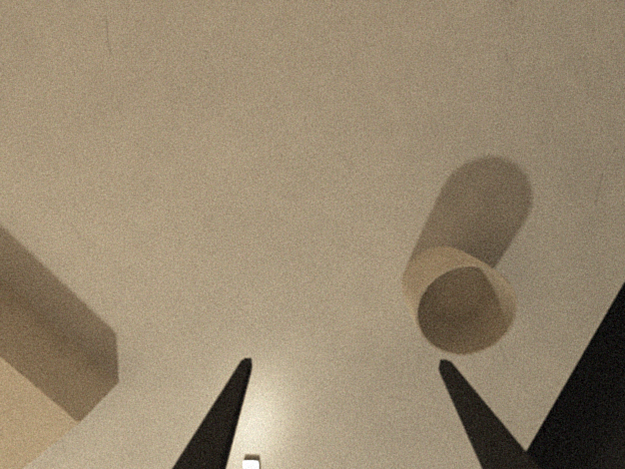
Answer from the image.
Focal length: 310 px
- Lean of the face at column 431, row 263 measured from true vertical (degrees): 2
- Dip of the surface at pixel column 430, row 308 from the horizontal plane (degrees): 0
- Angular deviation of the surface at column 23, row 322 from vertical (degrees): 0
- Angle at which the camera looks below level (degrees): 77
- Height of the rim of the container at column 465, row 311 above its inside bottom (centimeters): 3.8
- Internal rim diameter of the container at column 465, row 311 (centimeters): 5.9
